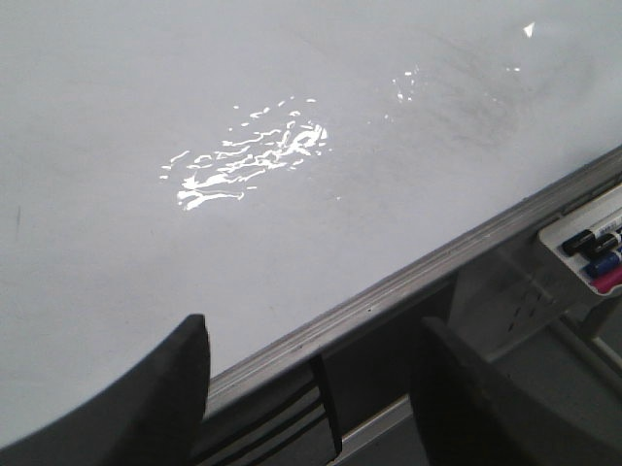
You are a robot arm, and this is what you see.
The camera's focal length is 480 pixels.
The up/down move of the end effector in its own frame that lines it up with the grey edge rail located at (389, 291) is 84 mm down.
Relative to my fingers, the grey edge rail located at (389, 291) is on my right.
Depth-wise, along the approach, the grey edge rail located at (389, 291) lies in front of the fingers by 175 mm.
